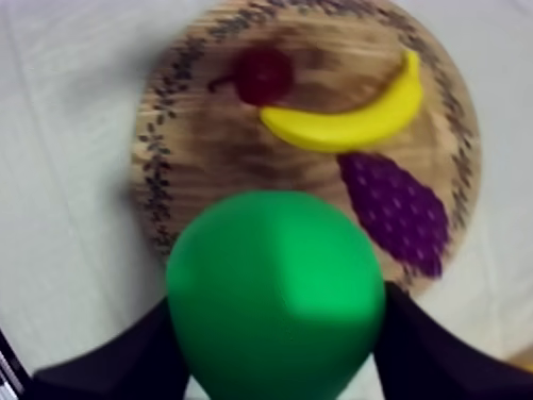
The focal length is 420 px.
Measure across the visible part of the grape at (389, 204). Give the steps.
True size ≈ 11.3 cm
Opposite edges: (338, 161), (444, 250)
Size in pixels = √((444 - 338)² + (250 - 161)²) = 138 px
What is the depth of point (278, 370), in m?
0.09
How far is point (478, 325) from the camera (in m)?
0.40
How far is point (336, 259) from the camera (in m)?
0.10
